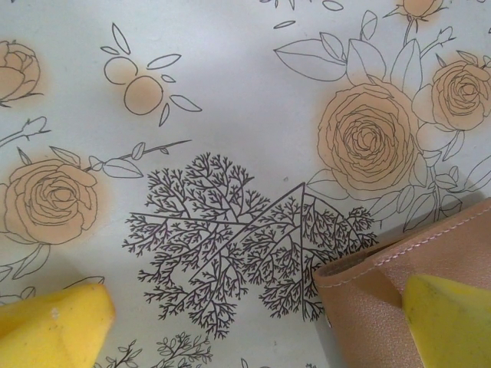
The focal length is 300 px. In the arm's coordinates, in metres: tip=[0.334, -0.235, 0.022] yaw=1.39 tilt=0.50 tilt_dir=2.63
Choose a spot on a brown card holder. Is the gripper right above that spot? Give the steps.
Brown card holder: at (360, 287)
Spot straight below the gripper: (250, 286)
Gap right in the picture ≈ 0.032 m
Gap up in the picture ≈ 0.002 m
Picture right, in the arm's axes = (cos(yaw), sin(yaw)) = (cos(1.39), sin(1.39)) = (0.180, 0.984)
Picture up, in the arm's axes = (-sin(yaw), cos(yaw)) = (-0.984, 0.180)
Move = gap right × picture right + gap up × picture up = 0.032 × (0.180, 0.984) + 0.002 × (-0.984, 0.180) = (0.004, 0.032) m
Target = tip + move = (0.334, -0.235) + (0.004, 0.032) = (0.338, -0.203) m
Length of the move = √(0.004² + 0.032²) = 0.032 m
Lined up (within 0.02 m)? 0.032 ≥ 0.02, so no
